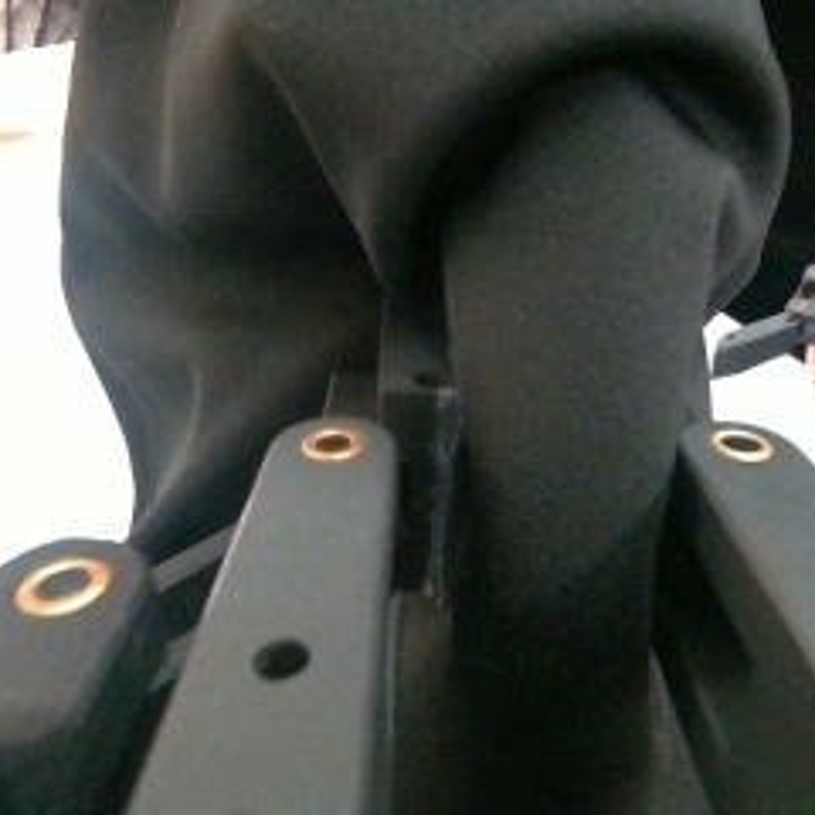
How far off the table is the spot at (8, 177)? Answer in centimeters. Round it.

roughly 0 cm

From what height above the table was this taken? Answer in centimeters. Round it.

roughly 24 cm

